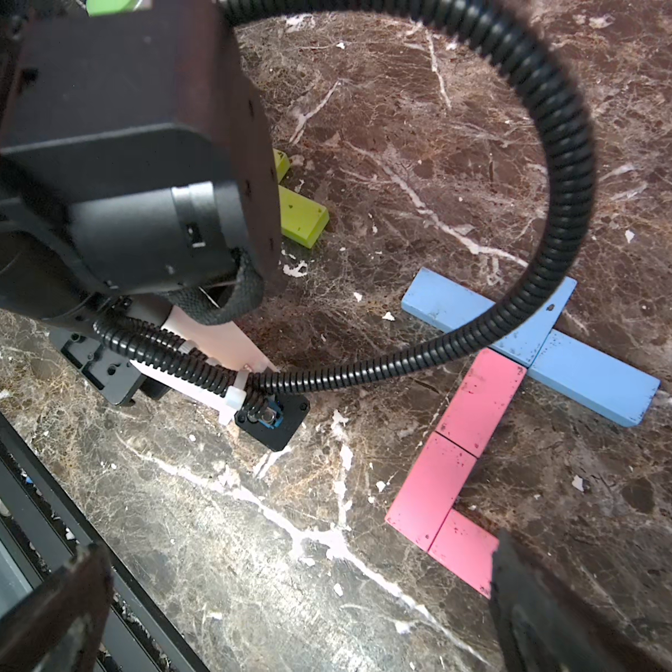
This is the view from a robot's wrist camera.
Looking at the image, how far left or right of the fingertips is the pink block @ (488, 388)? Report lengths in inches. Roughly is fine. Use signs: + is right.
5

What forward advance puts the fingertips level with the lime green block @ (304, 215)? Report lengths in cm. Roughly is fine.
25

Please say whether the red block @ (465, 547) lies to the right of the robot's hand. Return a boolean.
true

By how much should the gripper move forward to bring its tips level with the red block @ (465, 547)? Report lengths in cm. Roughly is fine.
8

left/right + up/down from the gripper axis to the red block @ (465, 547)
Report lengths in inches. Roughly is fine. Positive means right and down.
4, 4

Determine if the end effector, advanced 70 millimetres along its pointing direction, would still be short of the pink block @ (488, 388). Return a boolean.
true

